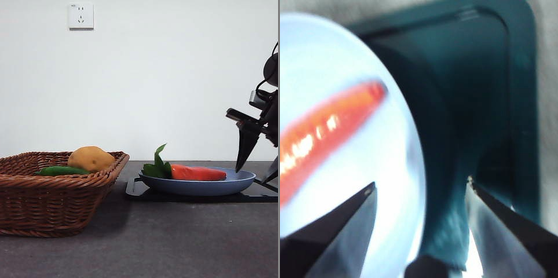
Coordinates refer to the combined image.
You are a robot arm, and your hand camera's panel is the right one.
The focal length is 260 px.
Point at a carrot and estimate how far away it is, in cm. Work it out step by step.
Location: (301, 168)
Edge pixels: (285, 129), (317, 167)
Apparent size = √((317 − 285)² + (167 − 129)²) = 50 px
True size ≈ 3.1 cm
Depth = focal length × true size ÷ apparent size = 260 × 3.1 ÷ 50 = 16.1 cm
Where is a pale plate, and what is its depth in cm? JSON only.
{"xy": [388, 139], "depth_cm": 15.8}
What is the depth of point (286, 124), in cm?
19.4
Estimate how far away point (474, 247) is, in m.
0.15
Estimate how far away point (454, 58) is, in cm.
14.4
